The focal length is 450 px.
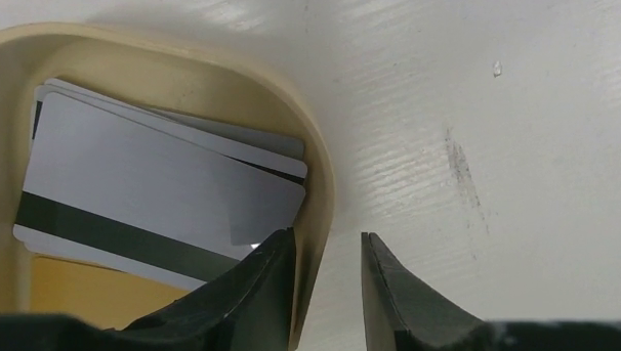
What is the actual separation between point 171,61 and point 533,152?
0.437 ft

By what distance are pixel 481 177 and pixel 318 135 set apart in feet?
0.22

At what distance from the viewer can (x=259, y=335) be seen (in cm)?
8.9

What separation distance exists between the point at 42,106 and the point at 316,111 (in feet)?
0.28

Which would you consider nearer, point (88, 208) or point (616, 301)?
point (88, 208)

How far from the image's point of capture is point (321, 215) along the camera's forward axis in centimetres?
15.3

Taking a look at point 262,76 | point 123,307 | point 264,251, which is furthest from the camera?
point 123,307

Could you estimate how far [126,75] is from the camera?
14.3 centimetres

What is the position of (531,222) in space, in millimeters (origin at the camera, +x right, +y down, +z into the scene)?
(91, 19, 175)

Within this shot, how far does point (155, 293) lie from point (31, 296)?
45mm

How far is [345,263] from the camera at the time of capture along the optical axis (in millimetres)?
179

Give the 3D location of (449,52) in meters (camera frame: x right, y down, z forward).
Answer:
(0.048, -0.043, 0.152)

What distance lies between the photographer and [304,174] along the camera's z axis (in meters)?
0.15

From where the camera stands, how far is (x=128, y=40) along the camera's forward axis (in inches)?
5.07

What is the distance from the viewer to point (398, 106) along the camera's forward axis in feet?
0.52

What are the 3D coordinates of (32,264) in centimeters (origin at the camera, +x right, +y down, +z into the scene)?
(-9.7, 3.1, 16.2)

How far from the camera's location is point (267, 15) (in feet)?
0.48

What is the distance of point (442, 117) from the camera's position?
160 mm

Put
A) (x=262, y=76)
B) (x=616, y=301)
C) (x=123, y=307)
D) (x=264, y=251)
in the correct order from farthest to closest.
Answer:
1. (x=616, y=301)
2. (x=123, y=307)
3. (x=262, y=76)
4. (x=264, y=251)

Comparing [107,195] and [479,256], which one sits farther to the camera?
[479,256]

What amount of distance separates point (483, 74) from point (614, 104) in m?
0.05

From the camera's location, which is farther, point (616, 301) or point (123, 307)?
point (616, 301)

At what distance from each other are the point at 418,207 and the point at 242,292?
3.88 inches
